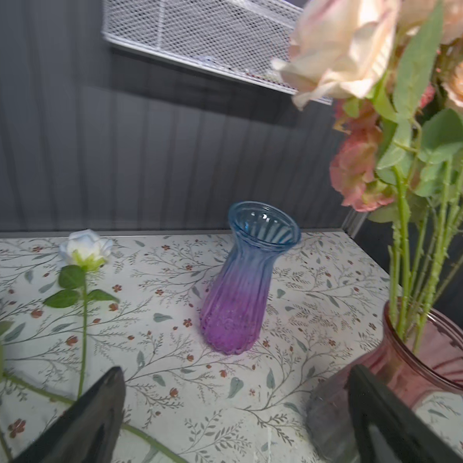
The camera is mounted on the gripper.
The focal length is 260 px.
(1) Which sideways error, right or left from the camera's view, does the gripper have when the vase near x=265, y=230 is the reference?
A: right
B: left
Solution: B
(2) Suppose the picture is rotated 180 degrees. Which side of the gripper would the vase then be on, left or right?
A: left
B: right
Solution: A
